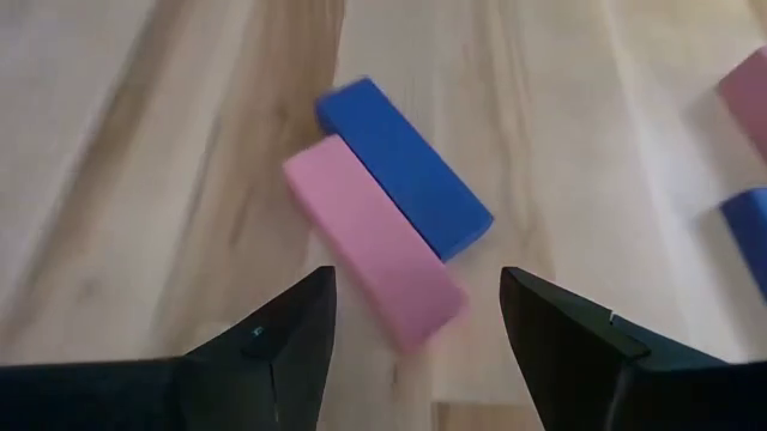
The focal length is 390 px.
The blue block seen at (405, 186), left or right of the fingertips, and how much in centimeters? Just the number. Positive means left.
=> +0.6
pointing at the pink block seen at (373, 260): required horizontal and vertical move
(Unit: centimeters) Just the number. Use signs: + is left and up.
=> [+1.7, +0.0]
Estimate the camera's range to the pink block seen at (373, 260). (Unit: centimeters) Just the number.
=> 12.1
